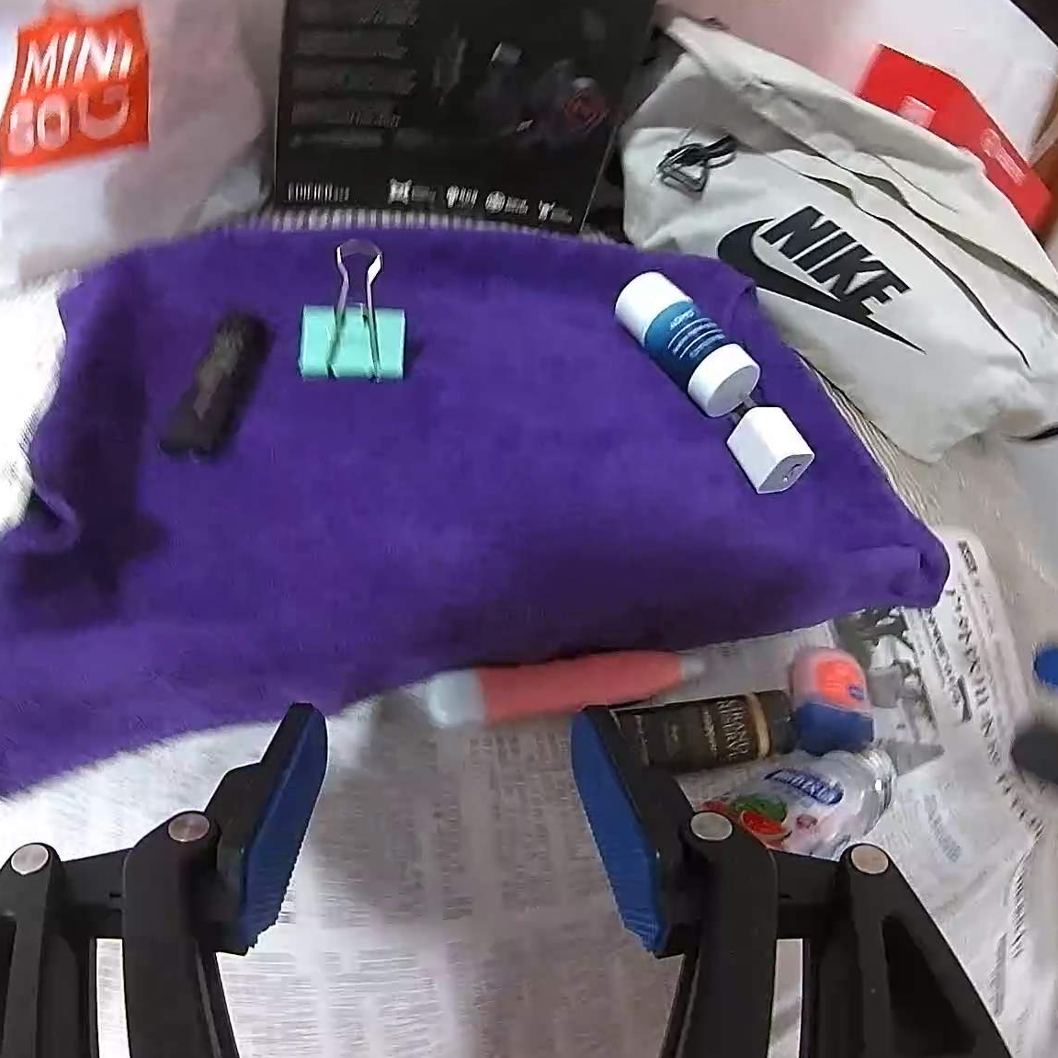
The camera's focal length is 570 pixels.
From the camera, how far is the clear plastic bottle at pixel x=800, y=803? Approx. 12.7 cm.
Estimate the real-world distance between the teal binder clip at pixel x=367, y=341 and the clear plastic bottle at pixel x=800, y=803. Approx. 22.6 cm.
